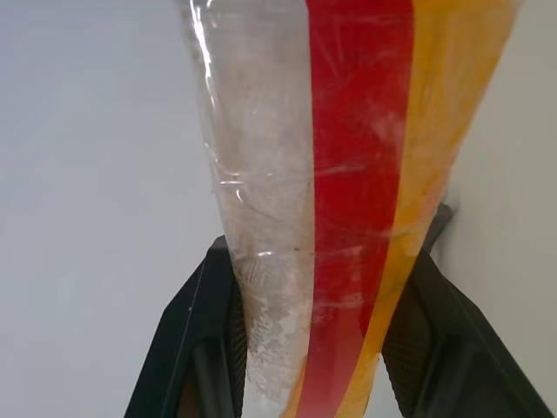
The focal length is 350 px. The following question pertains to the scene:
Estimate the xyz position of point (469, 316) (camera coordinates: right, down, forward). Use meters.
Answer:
(0.035, 0.019, 0.063)

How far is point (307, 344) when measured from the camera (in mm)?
73

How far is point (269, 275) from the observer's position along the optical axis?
6.8cm

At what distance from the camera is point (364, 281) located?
0.063 m

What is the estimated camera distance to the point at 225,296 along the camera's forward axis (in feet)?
0.212

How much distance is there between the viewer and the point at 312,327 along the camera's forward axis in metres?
0.070

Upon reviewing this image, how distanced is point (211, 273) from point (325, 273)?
0.023m

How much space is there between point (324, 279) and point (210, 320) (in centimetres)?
2.2

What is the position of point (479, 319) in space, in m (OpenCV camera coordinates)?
(0.038, 0.020, 0.064)

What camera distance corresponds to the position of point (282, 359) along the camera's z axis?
77 mm

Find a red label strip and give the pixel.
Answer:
[357, 173]

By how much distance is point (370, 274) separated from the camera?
0.063 m

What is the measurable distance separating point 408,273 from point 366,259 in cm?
1.0

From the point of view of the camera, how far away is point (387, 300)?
2.62 inches
